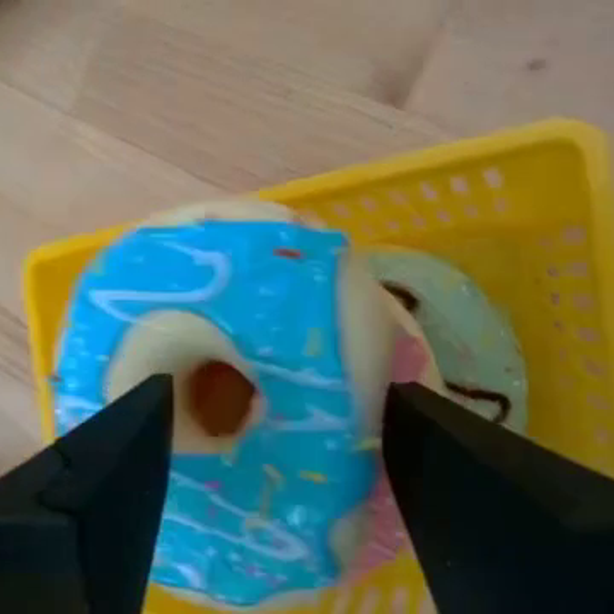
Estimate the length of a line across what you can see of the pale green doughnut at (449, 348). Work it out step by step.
Actual span ~ 5.0 cm
Edge pixels: (415, 253), (524, 428)
Apparent span = sqrt((524 - 415)**2 + (428 - 253)**2) = 206 px
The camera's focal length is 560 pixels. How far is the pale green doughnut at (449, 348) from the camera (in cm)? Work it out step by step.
Depth = focal length * actual span / apparent span = 560 * 5.0 / 206 = 13.6 cm
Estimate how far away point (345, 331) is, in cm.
9.1
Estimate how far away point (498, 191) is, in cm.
11.4
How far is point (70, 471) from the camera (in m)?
0.065
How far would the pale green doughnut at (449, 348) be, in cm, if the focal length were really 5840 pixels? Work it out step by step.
Depth = focal length * actual span / apparent span = 5840 * 5.0 / 206 = 141.7 cm
